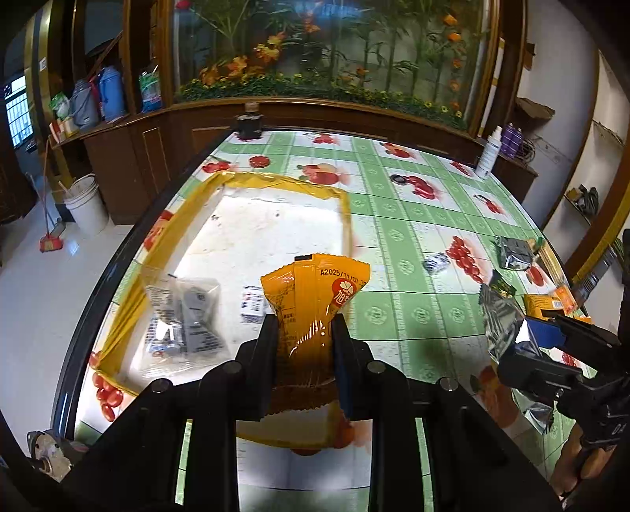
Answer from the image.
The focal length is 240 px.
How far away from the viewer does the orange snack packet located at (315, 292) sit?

about 11.0 cm

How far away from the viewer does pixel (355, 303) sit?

about 24.1 cm

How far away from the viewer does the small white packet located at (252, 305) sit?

about 21.1 cm

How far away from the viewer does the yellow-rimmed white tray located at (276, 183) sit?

about 32.4 cm

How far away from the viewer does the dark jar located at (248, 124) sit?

about 51.2 cm

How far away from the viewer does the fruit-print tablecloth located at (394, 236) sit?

about 31.7 cm

